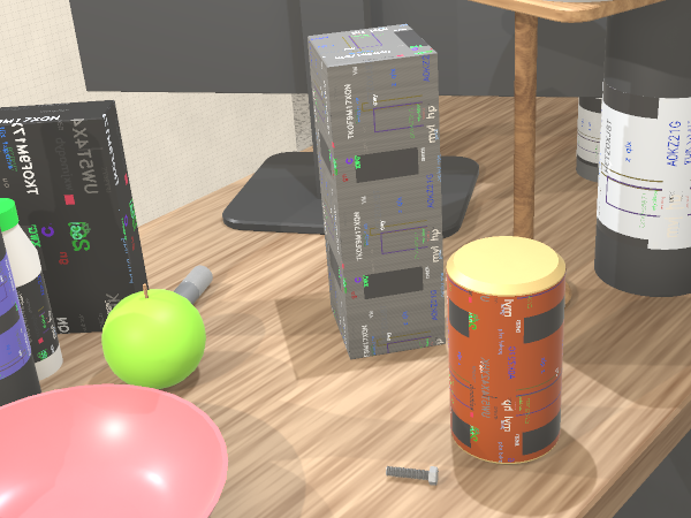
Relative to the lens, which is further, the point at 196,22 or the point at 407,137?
the point at 196,22

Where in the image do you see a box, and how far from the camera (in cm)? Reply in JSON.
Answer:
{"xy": [68, 202], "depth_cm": 70.9}

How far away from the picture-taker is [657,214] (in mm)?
720

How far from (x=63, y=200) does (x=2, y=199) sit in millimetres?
47

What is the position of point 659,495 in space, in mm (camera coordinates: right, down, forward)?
(413, 312, 1330)

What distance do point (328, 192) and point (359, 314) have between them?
0.086 metres

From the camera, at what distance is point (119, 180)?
2.346 ft

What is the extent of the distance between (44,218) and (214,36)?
0.275m

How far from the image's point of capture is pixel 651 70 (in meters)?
0.676

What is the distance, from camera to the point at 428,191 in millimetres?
656

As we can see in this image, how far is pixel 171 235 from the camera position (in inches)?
35.57

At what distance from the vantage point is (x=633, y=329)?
0.713 metres

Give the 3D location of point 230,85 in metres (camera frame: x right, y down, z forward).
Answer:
(-0.106, -0.161, 0.925)

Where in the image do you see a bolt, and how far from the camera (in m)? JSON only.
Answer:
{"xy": [415, 473], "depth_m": 0.583}

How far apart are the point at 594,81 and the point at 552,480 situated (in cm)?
39.1

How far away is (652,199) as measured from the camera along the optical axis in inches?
28.20

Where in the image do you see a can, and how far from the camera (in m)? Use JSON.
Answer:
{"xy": [506, 348], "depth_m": 0.551}

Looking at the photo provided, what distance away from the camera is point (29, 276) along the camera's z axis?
26.61 inches
